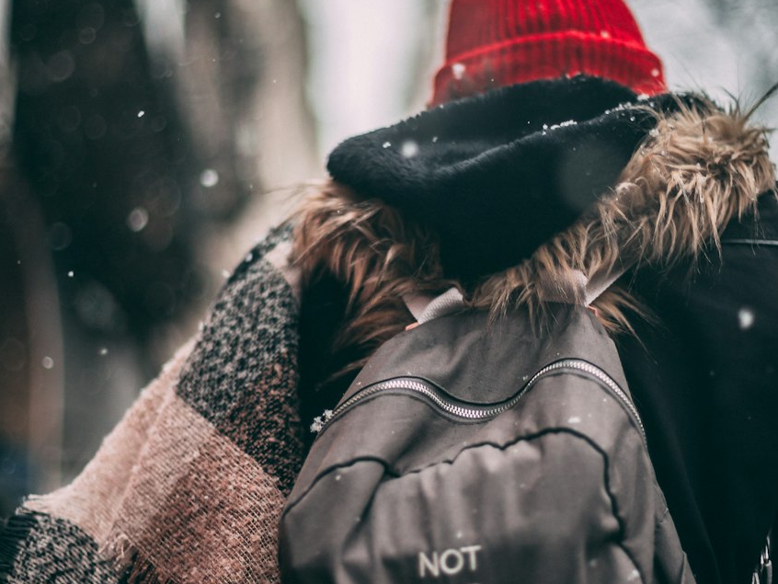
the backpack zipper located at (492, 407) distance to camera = 65.5 cm
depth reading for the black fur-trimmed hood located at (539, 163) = 70.5 cm
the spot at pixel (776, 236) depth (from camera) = 75.4 cm
